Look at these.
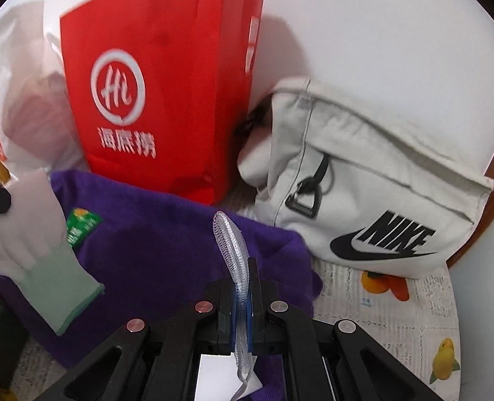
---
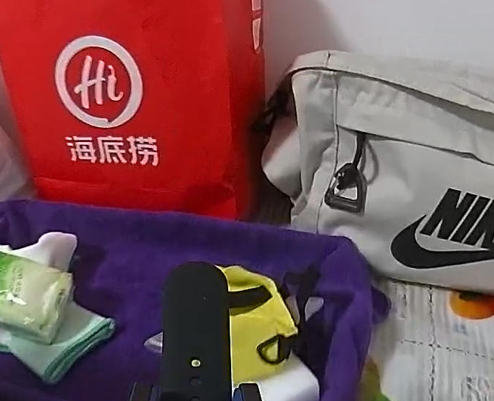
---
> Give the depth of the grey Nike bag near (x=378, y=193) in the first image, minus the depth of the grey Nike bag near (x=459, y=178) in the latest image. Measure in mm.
-149 mm.
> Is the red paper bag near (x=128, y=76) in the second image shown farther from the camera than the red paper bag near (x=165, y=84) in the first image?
Yes.
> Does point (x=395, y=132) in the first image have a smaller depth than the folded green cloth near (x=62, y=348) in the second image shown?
Yes.
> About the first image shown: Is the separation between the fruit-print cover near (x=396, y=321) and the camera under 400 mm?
Yes.
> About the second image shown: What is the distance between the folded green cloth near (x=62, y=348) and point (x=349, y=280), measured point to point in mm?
Approximately 216 mm.
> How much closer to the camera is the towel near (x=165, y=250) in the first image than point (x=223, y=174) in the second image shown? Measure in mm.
165 mm.
